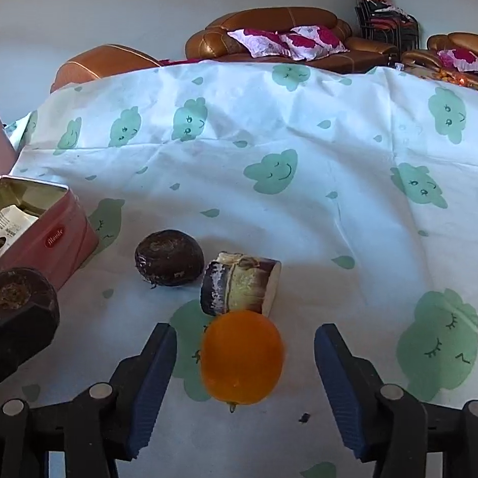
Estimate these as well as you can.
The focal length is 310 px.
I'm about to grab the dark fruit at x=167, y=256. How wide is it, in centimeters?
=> I'd put it at 3.9 cm.
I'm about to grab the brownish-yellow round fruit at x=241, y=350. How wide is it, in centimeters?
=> I'd put it at 3.2 cm.
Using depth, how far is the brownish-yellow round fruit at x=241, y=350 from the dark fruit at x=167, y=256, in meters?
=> It's about 0.074 m.
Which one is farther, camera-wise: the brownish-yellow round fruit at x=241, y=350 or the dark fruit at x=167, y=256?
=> My answer is the dark fruit.
